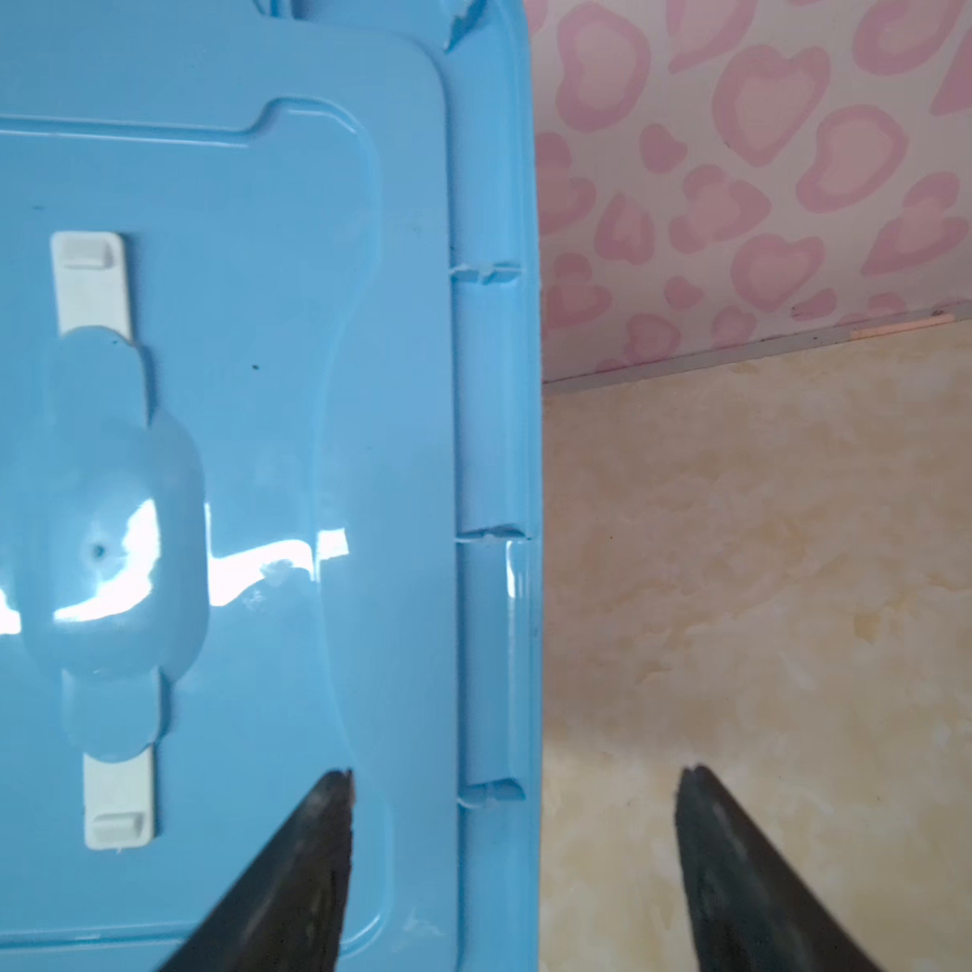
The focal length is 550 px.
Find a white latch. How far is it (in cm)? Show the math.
Pixel: (86, 254)
Opposite edges: (55, 289), (126, 283)
Span in pixels = sqrt((126 - 55)^2 + (289 - 283)^2) = 71 px
True span: about 1.7 cm
Depth = focal length * true span / span in pixels = 550 * 1.7 / 71 = 13.2 cm
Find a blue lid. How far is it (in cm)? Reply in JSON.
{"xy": [139, 483], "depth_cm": 13.5}
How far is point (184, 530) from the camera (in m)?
0.140
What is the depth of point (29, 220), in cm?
12.9
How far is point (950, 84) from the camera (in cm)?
35.8
